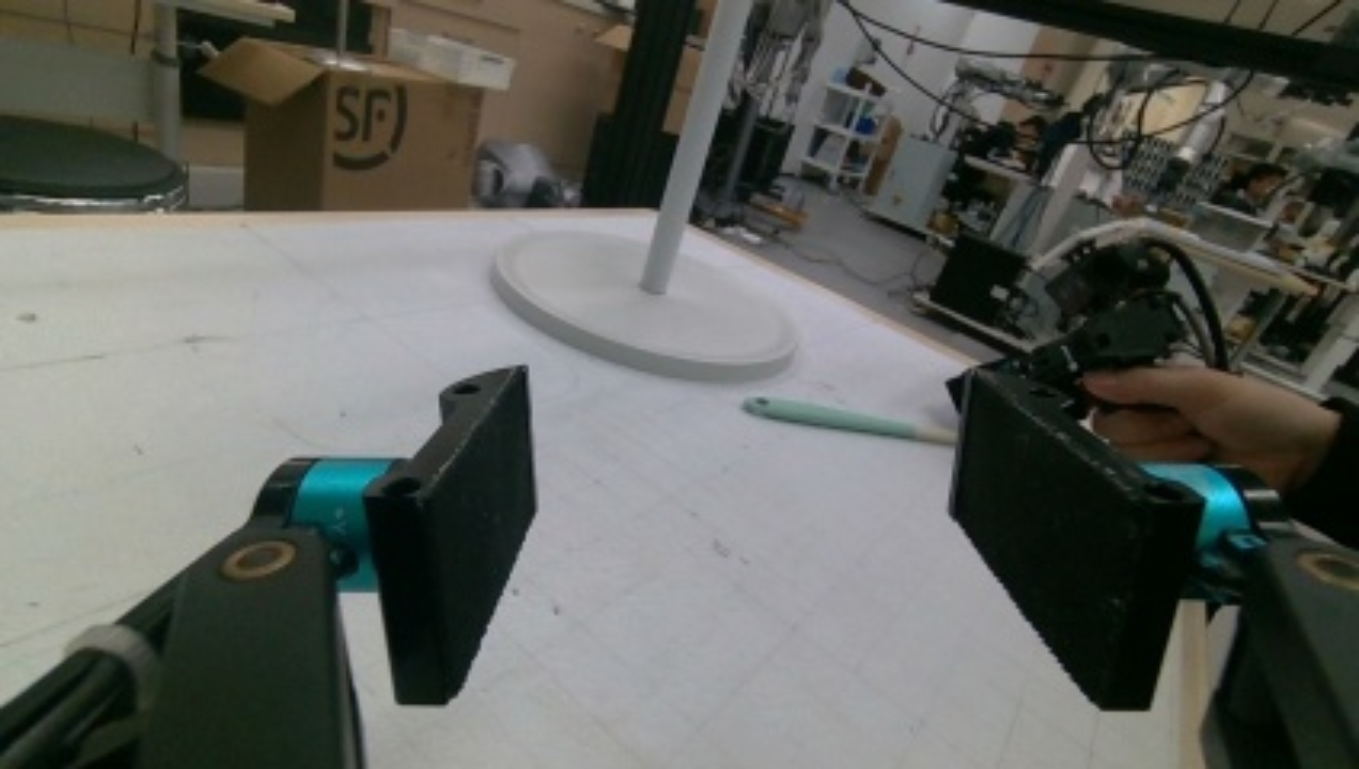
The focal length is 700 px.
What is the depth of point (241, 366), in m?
0.279
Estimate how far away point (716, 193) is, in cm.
345.1
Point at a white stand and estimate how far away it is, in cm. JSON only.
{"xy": [687, 328], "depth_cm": 42.6}
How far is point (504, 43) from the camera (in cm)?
283.1
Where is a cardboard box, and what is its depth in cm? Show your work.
Position in the image: (360, 136)
Opposite edges: (248, 124), (475, 124)
Apparent size = 475 - 248 = 227 px
Real size ≈ 55.1 cm
Distance from the camera = focal length * real size / apparent size = 700 * 55.1 / 227 = 169.9 cm
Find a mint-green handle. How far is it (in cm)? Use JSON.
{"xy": [799, 411], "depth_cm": 38.4}
